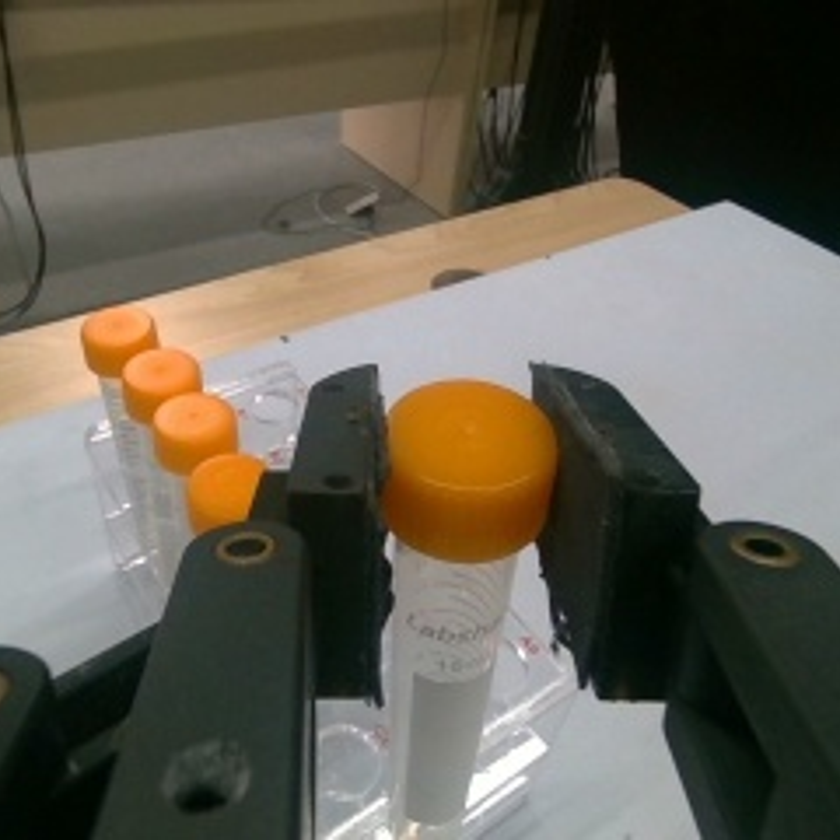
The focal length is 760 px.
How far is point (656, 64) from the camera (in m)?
1.347
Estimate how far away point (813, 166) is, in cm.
112.7
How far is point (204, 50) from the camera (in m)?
1.429
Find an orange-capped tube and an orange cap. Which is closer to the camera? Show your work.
Orange-capped tube: at (225, 477), depth ≈ 17.3 cm
Orange cap: at (117, 330), depth ≈ 21.4 cm
Comparison: 17.3 < 21.4
Answer: orange-capped tube
